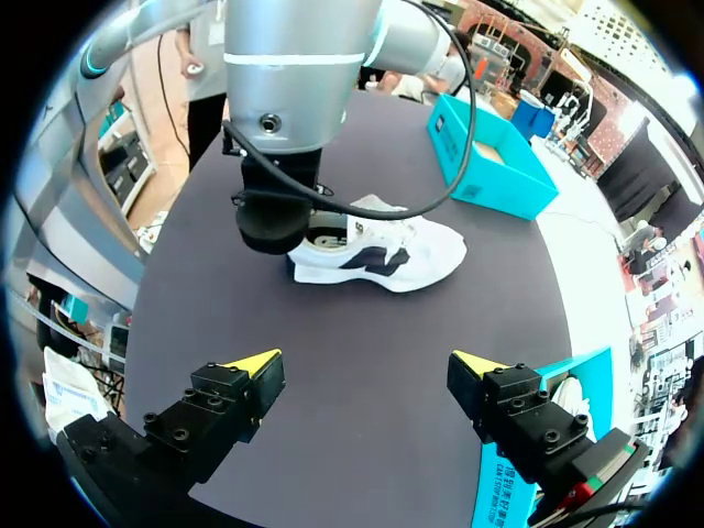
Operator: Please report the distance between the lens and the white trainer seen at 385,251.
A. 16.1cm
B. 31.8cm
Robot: B. 31.8cm
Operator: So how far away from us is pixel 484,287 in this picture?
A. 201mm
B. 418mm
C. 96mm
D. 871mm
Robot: B. 418mm
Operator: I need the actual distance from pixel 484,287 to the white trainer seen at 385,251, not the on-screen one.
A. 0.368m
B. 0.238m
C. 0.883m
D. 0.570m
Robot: B. 0.238m
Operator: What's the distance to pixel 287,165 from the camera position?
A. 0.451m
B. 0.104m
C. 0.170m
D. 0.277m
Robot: C. 0.170m
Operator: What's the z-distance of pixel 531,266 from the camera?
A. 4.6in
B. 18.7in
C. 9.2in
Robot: B. 18.7in
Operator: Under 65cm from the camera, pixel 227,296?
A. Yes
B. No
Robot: A. Yes
